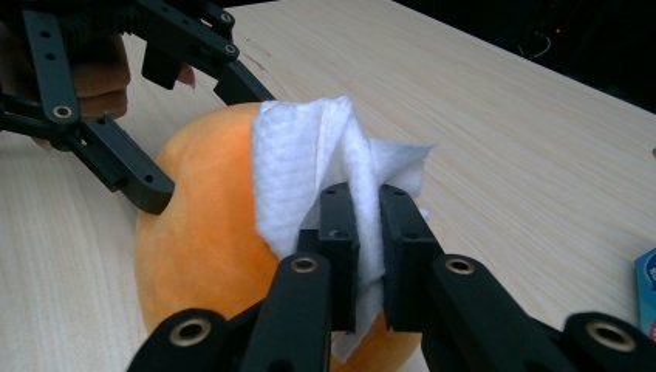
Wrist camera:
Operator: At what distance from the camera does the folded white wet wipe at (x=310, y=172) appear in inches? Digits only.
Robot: 3.8
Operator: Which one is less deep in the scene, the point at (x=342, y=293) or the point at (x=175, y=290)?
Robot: point at (x=342, y=293)
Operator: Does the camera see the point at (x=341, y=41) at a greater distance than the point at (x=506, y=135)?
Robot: Yep.
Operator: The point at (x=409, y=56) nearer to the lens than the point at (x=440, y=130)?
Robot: Nope.
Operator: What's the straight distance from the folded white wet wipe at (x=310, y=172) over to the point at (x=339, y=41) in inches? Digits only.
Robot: 16.4
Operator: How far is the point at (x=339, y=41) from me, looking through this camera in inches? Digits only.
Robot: 18.2
